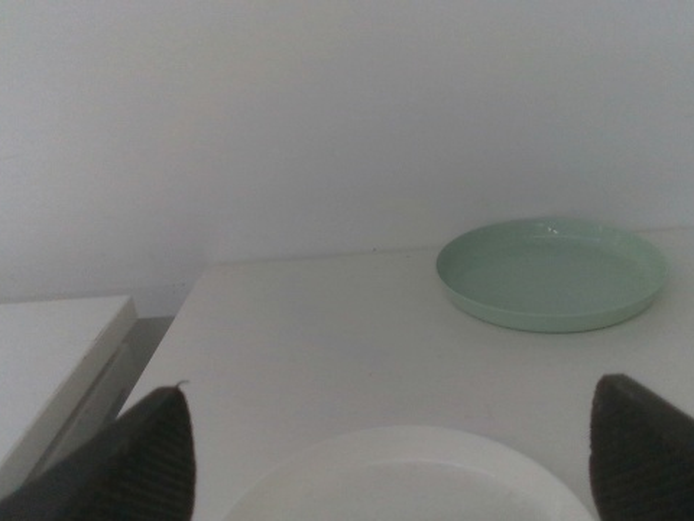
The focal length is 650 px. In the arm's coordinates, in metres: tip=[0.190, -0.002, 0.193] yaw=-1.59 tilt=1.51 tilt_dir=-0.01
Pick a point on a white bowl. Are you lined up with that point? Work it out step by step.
White bowl: pixel (401, 473)
Going straight down, the gripper lands: below the image
Error right in the image ~ -0.003 m
Error up in the image ~ 0.186 m
Image right, in the arm's axes = (cos(yaw), sin(yaw)) = (cos(-1.59), sin(-1.59)) = (-0.019, -1.000)
Image up, in the arm's axes = (-sin(yaw), cos(yaw)) = (1.000, -0.019)
Move = error right * image right + error up * image up = -0.003 * (-0.019, -1.000) + 0.186 * (1.000, -0.019) = (0.186, -0.001) m
Goal = tip + move = (0.190, -0.002) + (0.186, -0.001) = (0.376, -0.003) m
Length of the move = sqrt(0.186**2 + (-0.001)**2) = 0.186 m
Lined up (within 0.02 m)? 0.186 >= 0.02, so no
